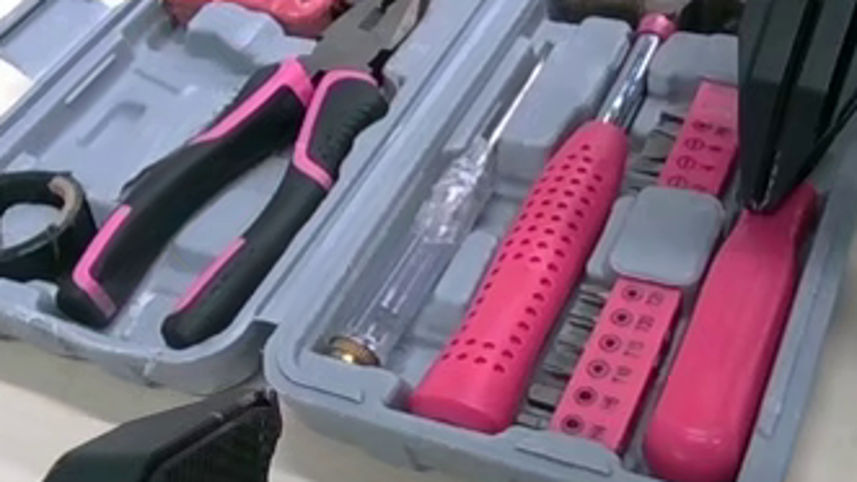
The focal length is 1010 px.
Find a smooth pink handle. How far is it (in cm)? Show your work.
Pixel: (739, 332)
Endpoints: (693, 315), (777, 347)
Size in the image = √((777 - 693)² + (347 - 315)²) = 90 px
Actual size ≈ 2.0 cm
Distance from the camera = focal length · actual size / size in the image = 1010 · 2.0 / 90 = 22.4 cm
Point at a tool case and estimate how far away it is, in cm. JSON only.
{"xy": [133, 99], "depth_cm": 32.8}
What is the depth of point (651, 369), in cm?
22.9
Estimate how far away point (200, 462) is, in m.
0.081
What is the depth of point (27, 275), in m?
0.266
